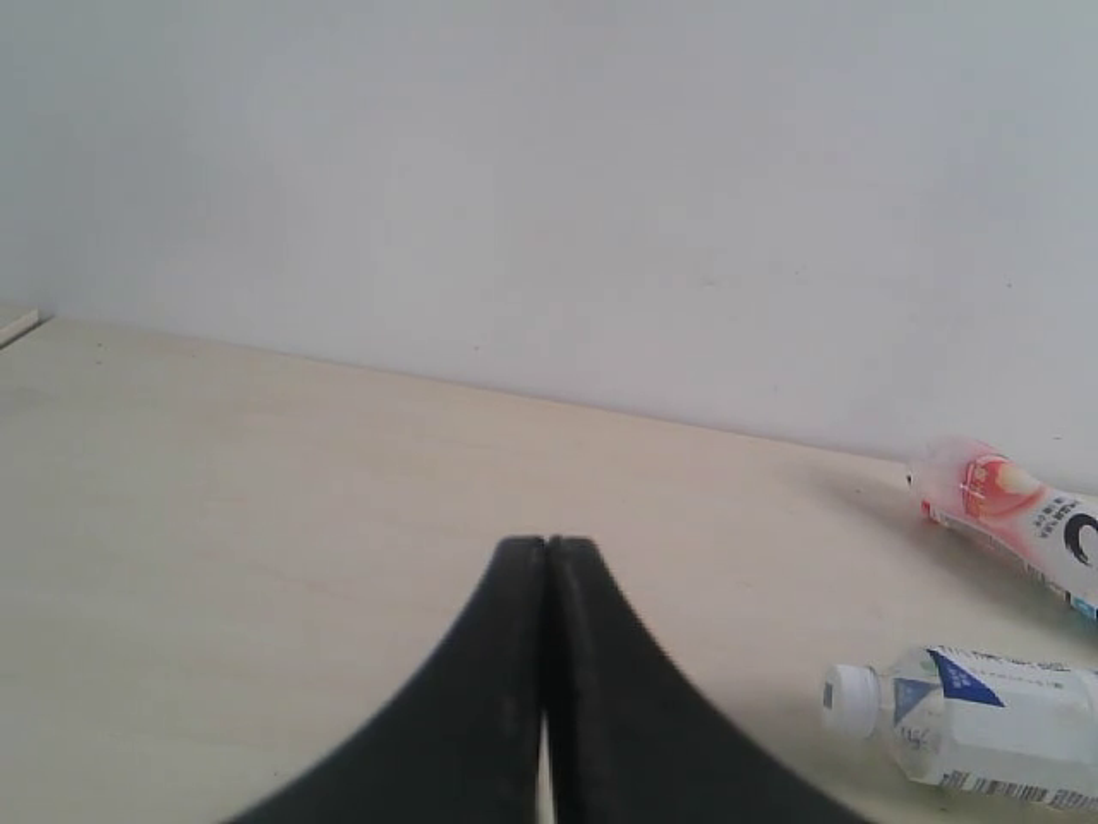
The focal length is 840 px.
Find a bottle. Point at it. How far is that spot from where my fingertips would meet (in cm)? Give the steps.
Where the fingertips would meet: at (557, 599), depth ≈ 12.0 cm
Bottle: at (978, 721), depth ≈ 36.9 cm
Ahead = object depth − fingertip depth = 36.9 − 12.0 = 24.9 cm
Right of the fingertips ≈ 18.6 cm
Down from the fingertips ≈ 11.8 cm
Total distance = √(ahead² + right² + down²) = √(24.9² + 18.6² + 11.8²) = 33.2 cm
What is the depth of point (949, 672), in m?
0.38
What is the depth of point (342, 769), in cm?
6.4
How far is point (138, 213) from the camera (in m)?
0.65
